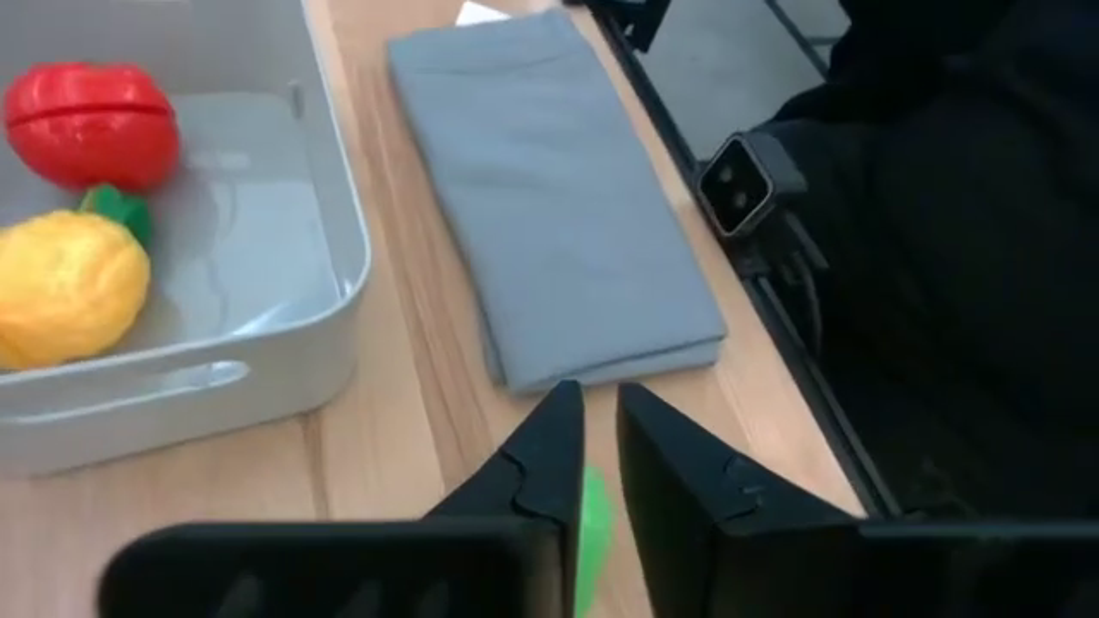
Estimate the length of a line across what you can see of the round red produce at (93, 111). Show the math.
Actual span: about 4.6 cm
Opposite edges: (89, 187), (96, 65)
Apparent span = sqrt((96 - 89)^2 + (187 - 65)^2) = 122 px
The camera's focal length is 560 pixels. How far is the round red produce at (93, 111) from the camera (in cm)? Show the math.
Depth = focal length * actual span / apparent span = 560 * 4.6 / 122 = 21.1 cm
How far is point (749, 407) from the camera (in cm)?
27.4
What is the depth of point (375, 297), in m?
0.247
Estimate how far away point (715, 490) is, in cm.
6.5
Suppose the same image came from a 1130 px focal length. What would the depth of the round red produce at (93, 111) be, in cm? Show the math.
Depth = focal length * actual span / apparent span = 1130 * 4.6 / 122 = 42.6 cm
